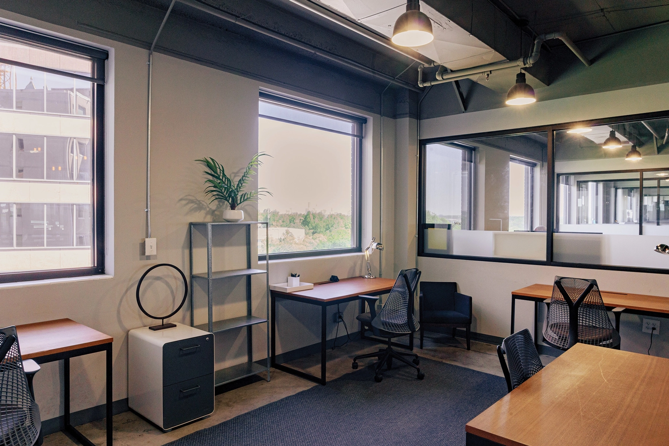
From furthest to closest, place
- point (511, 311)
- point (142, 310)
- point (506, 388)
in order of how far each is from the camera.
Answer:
1. point (511, 311)
2. point (506, 388)
3. point (142, 310)

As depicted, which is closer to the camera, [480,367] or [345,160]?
[480,367]

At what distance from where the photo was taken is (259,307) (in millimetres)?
4023

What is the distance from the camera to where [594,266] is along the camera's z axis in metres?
4.27

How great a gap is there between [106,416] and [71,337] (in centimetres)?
60

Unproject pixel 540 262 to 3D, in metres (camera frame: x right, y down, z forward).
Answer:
(2.21, 0.42, 4.62)

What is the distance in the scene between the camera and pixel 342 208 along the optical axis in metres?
5.12

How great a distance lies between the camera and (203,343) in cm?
303

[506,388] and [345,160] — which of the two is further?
[345,160]

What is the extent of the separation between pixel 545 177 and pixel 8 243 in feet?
15.7

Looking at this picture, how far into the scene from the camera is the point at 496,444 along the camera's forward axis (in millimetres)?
1363

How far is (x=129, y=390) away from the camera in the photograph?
3.13 m

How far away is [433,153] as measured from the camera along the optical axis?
219 inches

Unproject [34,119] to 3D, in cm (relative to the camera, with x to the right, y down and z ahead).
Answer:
(-201, -69, 288)

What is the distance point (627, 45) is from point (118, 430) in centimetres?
534

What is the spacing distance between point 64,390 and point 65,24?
241 centimetres

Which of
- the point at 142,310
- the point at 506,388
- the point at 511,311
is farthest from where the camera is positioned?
the point at 511,311

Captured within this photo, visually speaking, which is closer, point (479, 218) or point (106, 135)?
point (106, 135)

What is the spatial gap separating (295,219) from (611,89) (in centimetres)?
336

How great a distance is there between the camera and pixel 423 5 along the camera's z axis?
287cm

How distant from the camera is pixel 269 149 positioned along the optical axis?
168 inches

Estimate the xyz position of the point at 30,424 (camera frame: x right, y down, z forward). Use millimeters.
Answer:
(-1252, 829, 1765)

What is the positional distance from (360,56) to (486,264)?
108 inches
